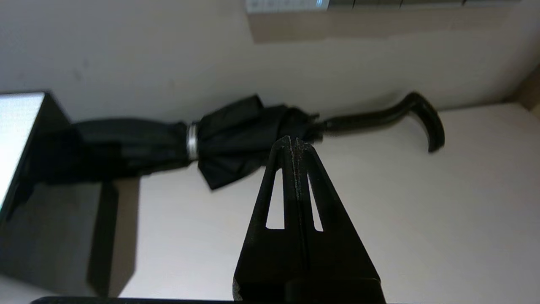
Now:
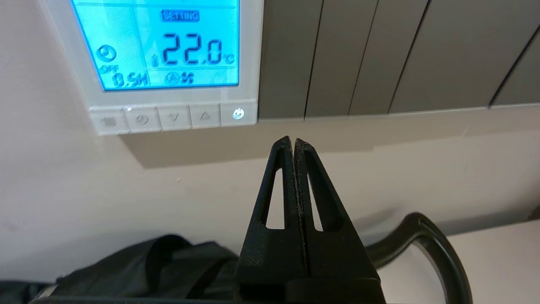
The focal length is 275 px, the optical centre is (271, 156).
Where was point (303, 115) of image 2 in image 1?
[353, 3]
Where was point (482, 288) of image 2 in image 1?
[453, 142]
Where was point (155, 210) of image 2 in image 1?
[251, 75]
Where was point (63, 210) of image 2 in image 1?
[201, 69]
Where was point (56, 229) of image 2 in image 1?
[193, 84]
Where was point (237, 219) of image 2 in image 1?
[297, 88]
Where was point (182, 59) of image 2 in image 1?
out of view
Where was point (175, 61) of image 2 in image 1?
out of view
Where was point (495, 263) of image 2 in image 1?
[464, 130]
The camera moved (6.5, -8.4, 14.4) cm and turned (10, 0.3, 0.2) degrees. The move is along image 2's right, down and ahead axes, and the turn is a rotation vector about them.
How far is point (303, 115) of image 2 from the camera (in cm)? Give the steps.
In image 1: (353, 3)
Lens distortion: small
Corrected for the turn = (353, 3) rotated by (-10, -0.3, -0.2) degrees = (345, 61)
Parallax in y = 61 - 115 = -54 px
Pixels from centre = 61 - 156 = -95 px
Depth = (focal length * move down - pixels from centre * move ahead) / parallax = (275 * (-8.4) - (-95) * 14.4) / (-54) = (-2310 - (-1368)) / (-54) = -942 / (-54) = 17.4 cm
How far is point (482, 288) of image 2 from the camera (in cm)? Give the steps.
In image 1: (453, 142)
Lens distortion: small
Corrected for the turn = (453, 142) rotated by (-10, -0.3, -0.2) degrees = (452, 190)
Parallax in y = 190 - 288 = -98 px
Pixels from centre = 190 - 156 = 34 px
Depth = (focal length * move down - pixels from centre * move ahead) / parallax = (275 * (-8.4) - 34 * 14.4) / (-98) = (-2310 - 489.6) / (-98) = -2799.6 / (-98) = 28.6 cm
